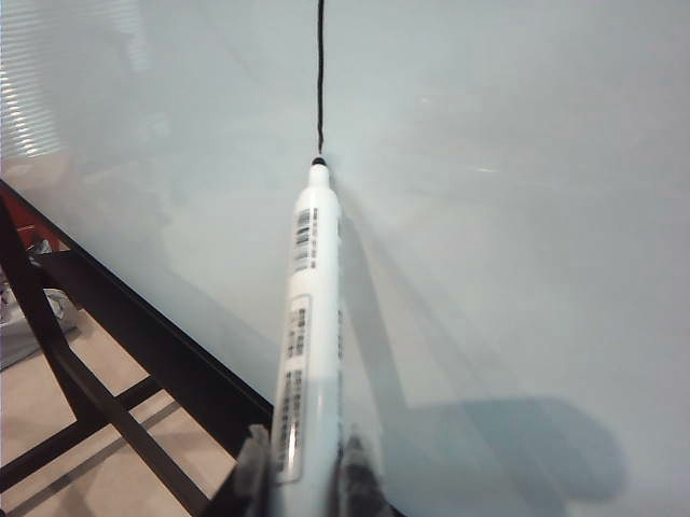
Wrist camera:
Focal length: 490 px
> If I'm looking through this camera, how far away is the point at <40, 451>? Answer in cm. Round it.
100 centimeters
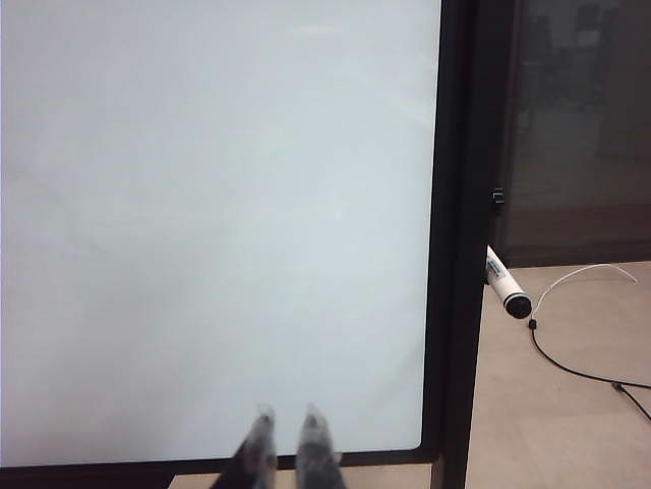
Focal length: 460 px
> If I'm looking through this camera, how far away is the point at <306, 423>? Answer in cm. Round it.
40 centimeters
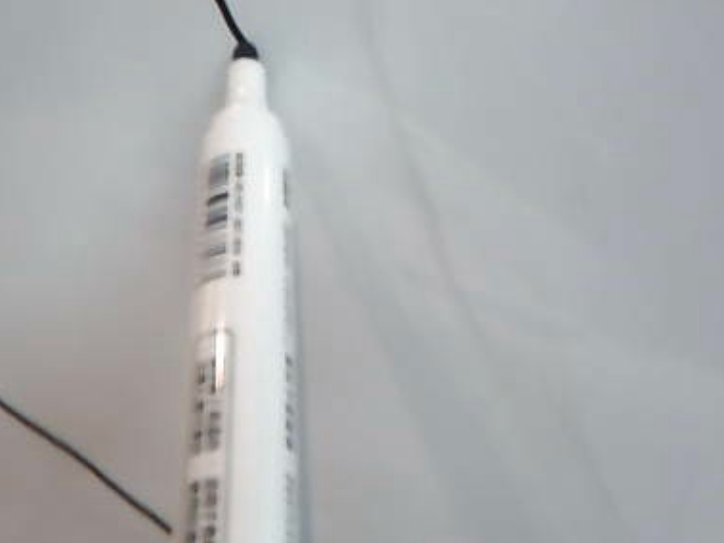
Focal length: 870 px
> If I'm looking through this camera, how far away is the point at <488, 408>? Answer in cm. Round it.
17 centimeters
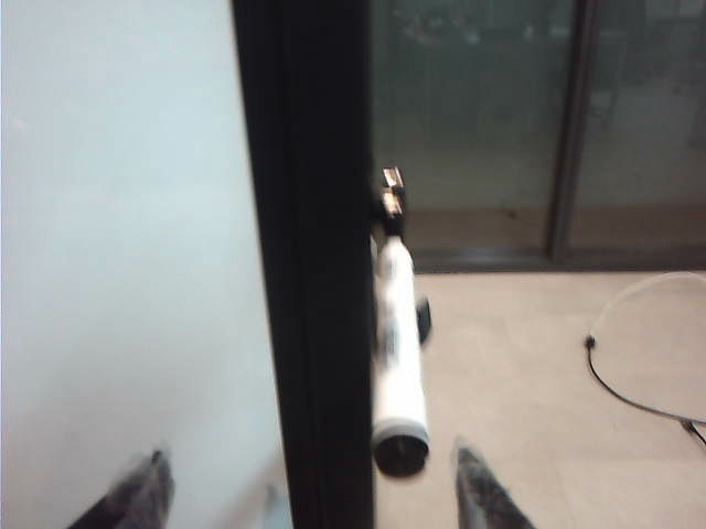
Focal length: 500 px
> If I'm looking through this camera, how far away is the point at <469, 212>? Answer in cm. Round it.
201 centimeters
